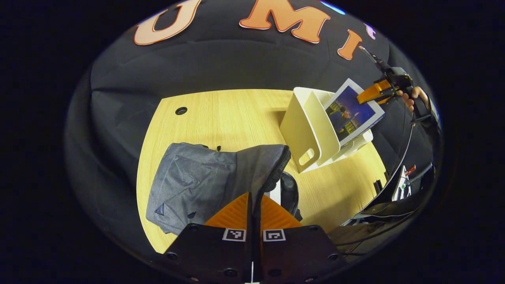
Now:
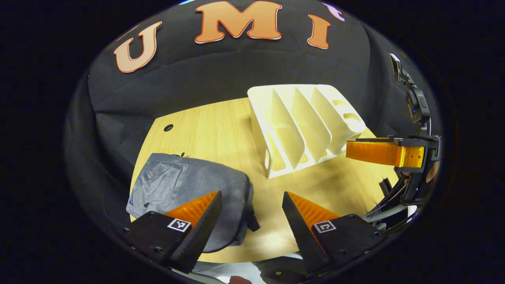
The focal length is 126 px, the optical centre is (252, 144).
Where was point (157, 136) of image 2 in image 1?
[167, 119]
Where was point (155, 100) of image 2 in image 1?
[167, 79]
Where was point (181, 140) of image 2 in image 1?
[201, 127]
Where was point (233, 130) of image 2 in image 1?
[260, 123]
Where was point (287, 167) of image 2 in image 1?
[314, 164]
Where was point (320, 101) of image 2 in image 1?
hidden
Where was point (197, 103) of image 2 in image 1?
[215, 88]
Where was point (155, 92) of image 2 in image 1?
[170, 69]
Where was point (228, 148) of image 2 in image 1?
[259, 140]
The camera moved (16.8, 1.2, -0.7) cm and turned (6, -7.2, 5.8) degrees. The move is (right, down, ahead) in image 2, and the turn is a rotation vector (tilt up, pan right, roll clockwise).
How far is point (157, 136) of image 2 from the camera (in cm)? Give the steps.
Same point in image 1: (167, 119)
Lens distortion: too large to triangulate
Estimated depth ≈ 52.1 cm
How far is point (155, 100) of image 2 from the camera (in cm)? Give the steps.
Same point in image 1: (167, 79)
Lens distortion: too large to triangulate
Estimated depth ≈ 51.4 cm
